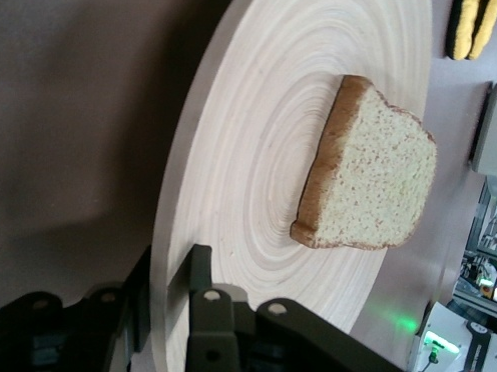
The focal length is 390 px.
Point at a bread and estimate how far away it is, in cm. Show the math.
Position in the image: (370, 167)
Edge pixels: (347, 246), (394, 106)
Size in pixels = sqrt((394 - 347)**2 + (246 - 106)**2) = 148 px
Physical size ~ 10.9 cm
Depth = focal length * physical size / size in pixels = 390 * 10.9 / 148 = 28.7 cm
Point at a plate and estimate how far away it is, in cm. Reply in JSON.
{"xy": [276, 142], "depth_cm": 22.1}
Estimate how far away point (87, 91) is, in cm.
14.2
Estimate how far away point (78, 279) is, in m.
0.158
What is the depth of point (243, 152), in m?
0.193
